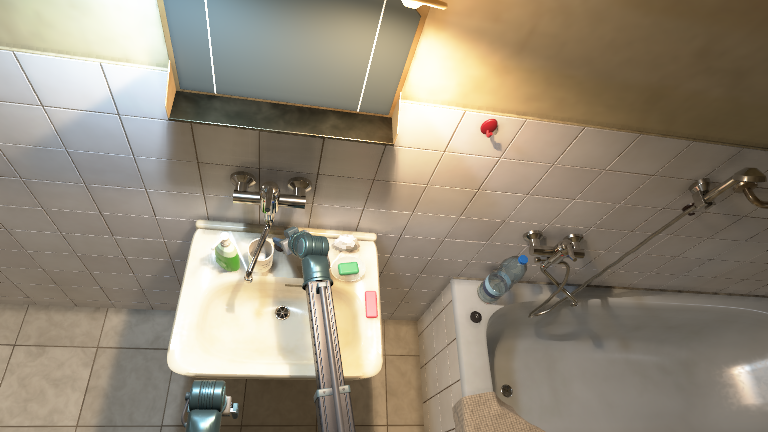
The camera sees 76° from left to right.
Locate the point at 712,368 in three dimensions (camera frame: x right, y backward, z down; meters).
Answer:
(1.585, -2.367, 0.736)

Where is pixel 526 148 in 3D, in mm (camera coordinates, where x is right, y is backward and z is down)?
(359, -1237, -170)

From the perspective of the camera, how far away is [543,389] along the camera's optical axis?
7.216ft

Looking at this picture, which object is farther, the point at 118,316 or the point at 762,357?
the point at 762,357

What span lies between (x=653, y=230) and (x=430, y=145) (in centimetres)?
92.4

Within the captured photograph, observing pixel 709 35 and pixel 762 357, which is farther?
pixel 762 357

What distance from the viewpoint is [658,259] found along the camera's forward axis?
1.85 metres

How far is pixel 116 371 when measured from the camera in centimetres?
200.6

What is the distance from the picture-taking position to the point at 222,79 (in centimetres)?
98.9

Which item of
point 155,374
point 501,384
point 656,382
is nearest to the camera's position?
point 155,374

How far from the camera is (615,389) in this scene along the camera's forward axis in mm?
2274

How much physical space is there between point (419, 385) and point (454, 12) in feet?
5.80

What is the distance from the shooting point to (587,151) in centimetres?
125.5

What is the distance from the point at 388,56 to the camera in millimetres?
950

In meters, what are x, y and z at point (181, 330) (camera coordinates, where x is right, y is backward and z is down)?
(-0.547, -1.326, 0.309)

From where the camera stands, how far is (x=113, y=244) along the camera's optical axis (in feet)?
5.30

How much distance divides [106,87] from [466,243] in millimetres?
1146

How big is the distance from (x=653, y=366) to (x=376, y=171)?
1.90 metres

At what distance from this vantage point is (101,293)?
6.485 feet

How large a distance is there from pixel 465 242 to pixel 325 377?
777 millimetres

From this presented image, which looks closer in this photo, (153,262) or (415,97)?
(415,97)

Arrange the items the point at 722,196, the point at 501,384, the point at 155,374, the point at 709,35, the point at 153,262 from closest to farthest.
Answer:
the point at 709,35, the point at 722,196, the point at 153,262, the point at 155,374, the point at 501,384
